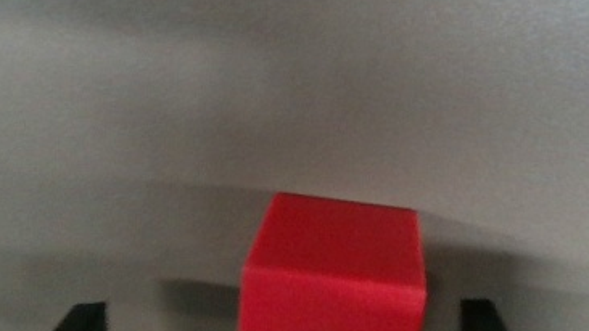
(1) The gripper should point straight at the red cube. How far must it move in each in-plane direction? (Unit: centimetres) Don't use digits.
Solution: Right: one centimetre; up: three centimetres
